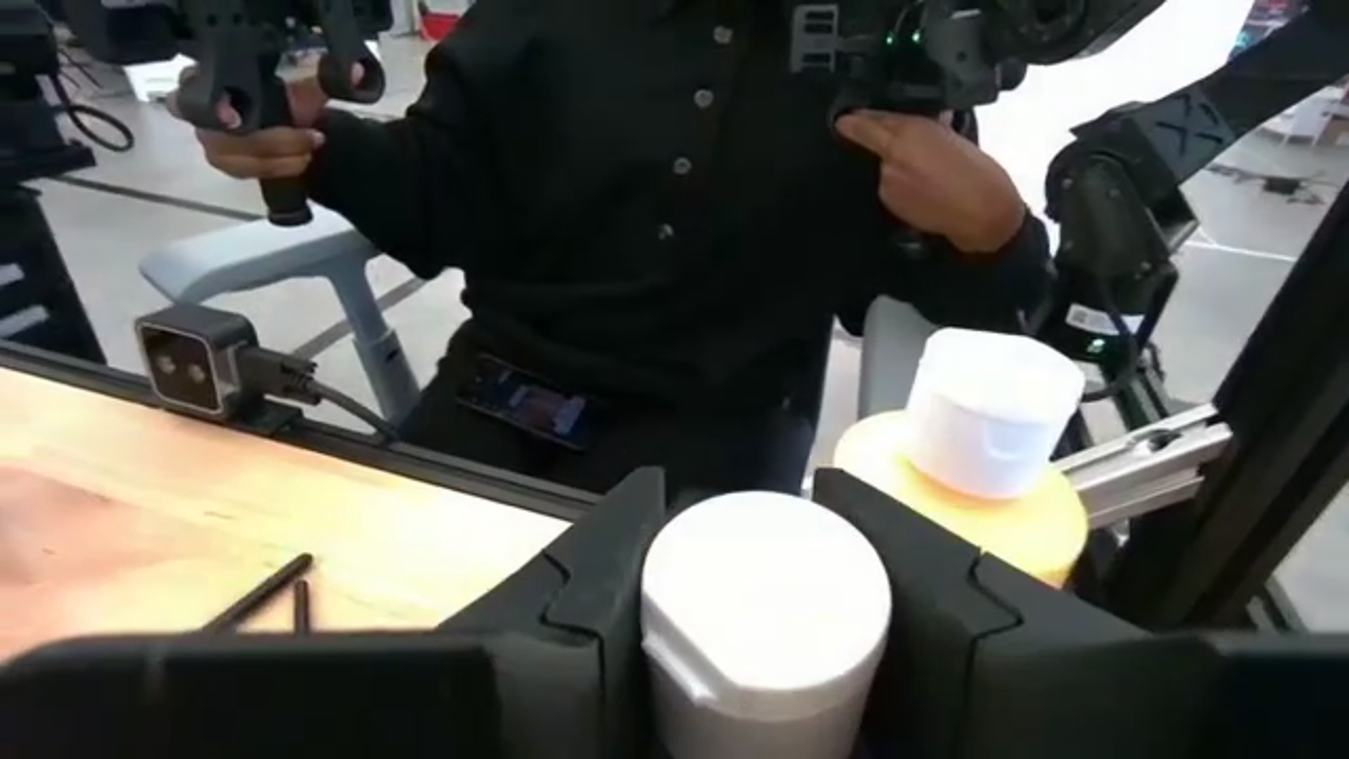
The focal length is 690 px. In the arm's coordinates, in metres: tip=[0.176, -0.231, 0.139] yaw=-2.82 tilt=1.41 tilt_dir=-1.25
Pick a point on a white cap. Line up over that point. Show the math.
White cap: at (995, 397)
Spot straight below the gripper: below the image
Error right in the image ~ 0.045 m
Error up in the image ~ 0.018 m
Image right, in the arm's axes = (cos(yaw), sin(yaw)) = (cos(-2.82), sin(-2.82)) = (-0.949, -0.316)
Image up, in the arm's axes = (-sin(yaw), cos(yaw)) = (0.316, -0.949)
Move = error right * image right + error up * image up = 0.045 * (-0.949, -0.316) + 0.018 * (0.316, -0.949) = (-0.037, -0.031) m
Goal = tip + move = (0.176, -0.231) + (-0.037, -0.031) = (0.139, -0.262) m
Length of the move = sqrt((-0.037)**2 + (-0.031)**2) = 0.048 m
Lined up before the move (within 0.02 m)? 0.048 >= 0.02, so no
